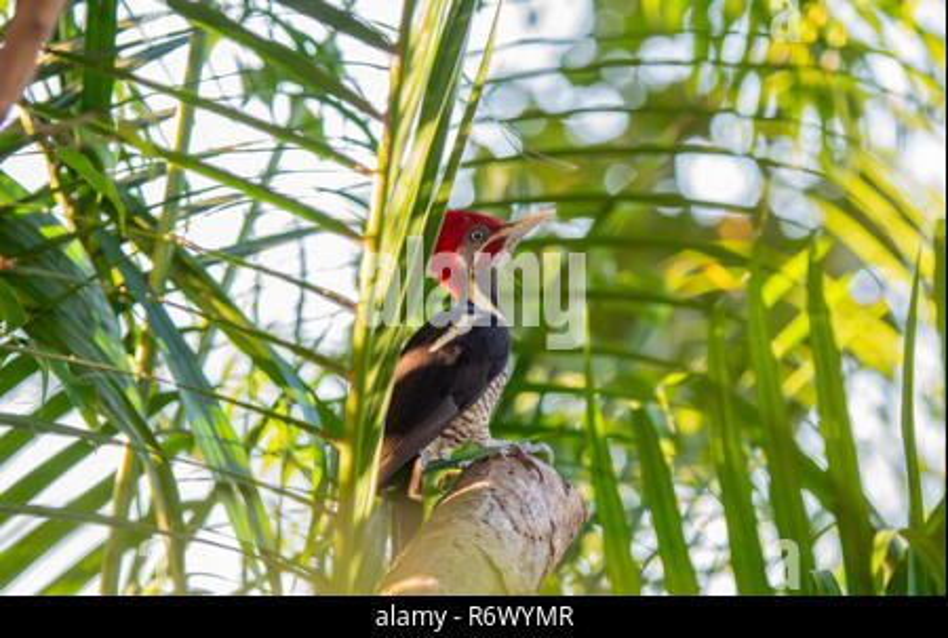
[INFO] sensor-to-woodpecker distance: 1.09m.
